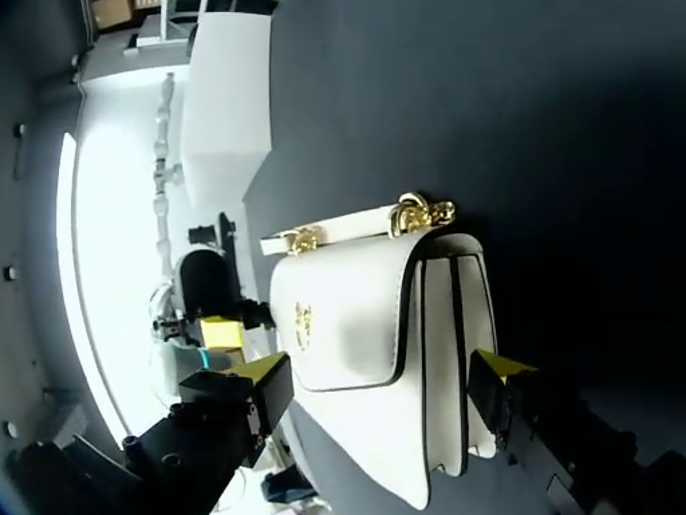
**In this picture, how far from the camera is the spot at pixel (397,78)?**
150 millimeters

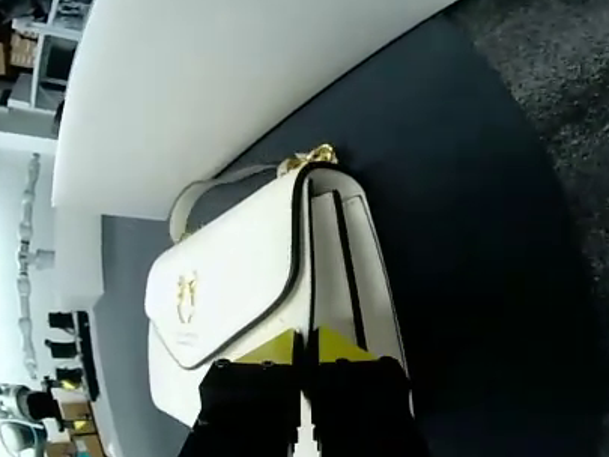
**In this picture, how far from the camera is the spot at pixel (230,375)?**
85 millimeters

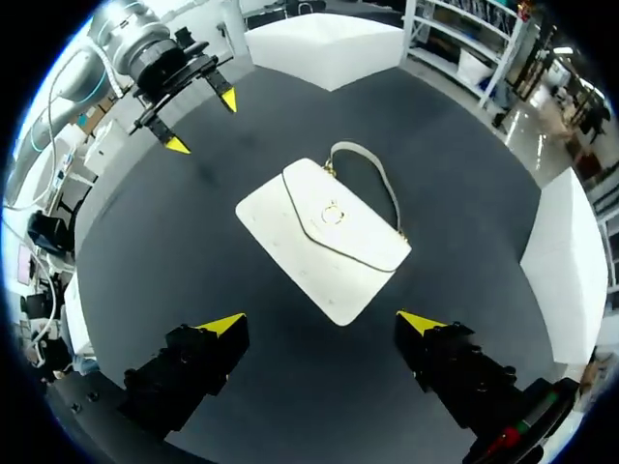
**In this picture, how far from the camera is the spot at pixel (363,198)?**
308 millimeters

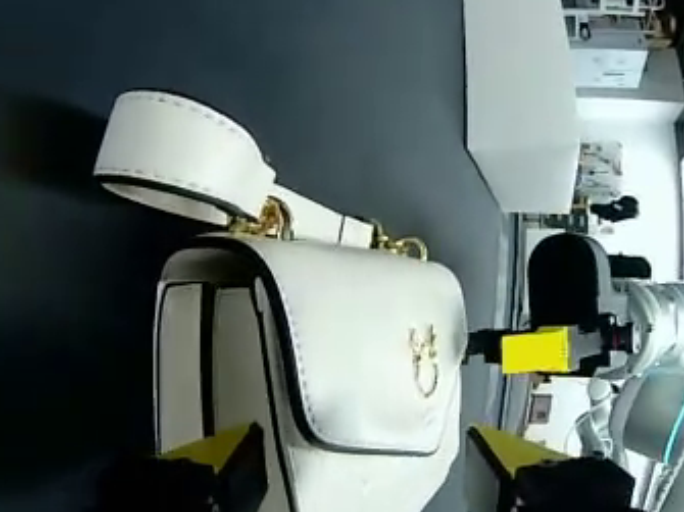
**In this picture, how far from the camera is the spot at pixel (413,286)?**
202 millimeters

